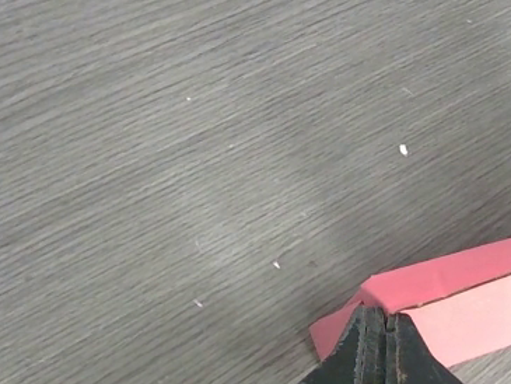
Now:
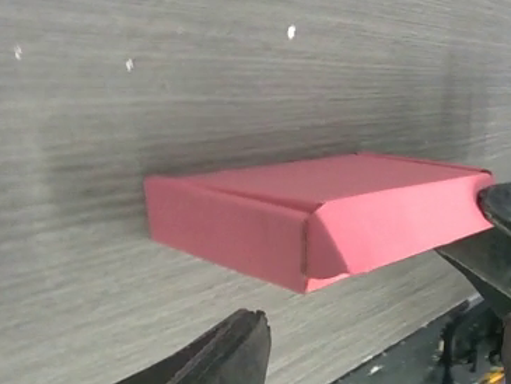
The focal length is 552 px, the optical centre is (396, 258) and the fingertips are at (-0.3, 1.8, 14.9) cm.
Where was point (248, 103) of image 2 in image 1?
[393, 231]
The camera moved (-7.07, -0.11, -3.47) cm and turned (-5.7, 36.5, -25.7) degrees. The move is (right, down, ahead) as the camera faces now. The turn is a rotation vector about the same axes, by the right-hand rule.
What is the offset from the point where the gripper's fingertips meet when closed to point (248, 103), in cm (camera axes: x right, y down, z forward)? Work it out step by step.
Same point in image 1: (393, 231)
Lens distortion: small
Corrected for the turn = (393, 231) rotated by (5.7, -36.5, 25.7) degrees = (28, 71)
Parallax in x = 28 - 248 = -220 px
Pixels from centre = 28 - 396 = -368 px
Depth = (focal length * move right - pixels from centre * move ahead) / parallax = (552 * (-7.07) - (-368) * (-3.47)) / (-220) = (-3902.64 - 1276.96) / (-220) = -5179.6 / (-220) = 23.5 cm
Right of the camera = (x - centre x) * depth / focal length = (248 - 396) * 23.5 / 552 = -6.3 cm
Down from the camera = (y - centre y) * depth / focal length = (103 - 258) * 23.5 / 552 = -6.6 cm
Offset = (right, down, depth) - fingertips = (-6.3, -6.6, 23.5) - (-0.3, 1.8, 14.9) = (-6.0, -8.4, 8.6) cm
Between the fingers? no
